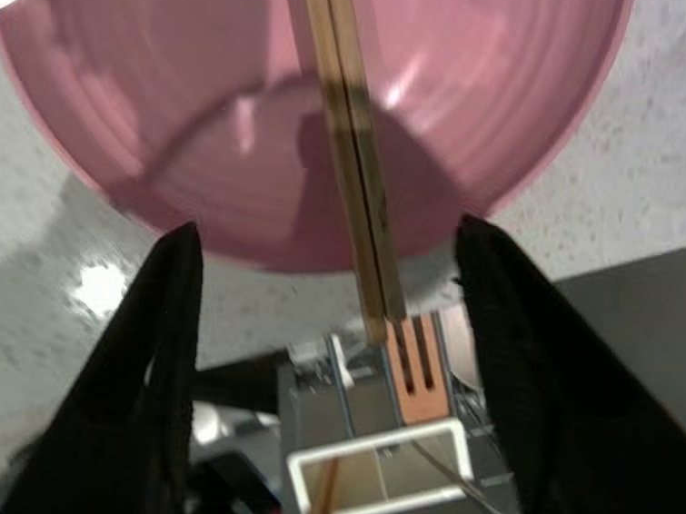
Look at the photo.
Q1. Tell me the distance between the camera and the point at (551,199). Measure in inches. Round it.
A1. about 9 in

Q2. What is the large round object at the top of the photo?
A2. It is a pink dish, like a plate or shallow bowl.

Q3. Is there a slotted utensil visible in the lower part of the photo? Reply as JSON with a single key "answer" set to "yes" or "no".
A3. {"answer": "yes"}

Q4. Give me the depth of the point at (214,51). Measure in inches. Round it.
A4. about 8 in

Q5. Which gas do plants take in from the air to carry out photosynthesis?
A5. Plants take in carbon dioxide.

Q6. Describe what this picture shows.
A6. Seen from between two dark gripper fingers, a pair of wooden sticks like chopsticks lies across a pink dish on a speckled pale counter, with an open drawer-like space holding a slotted spatula and other items below.

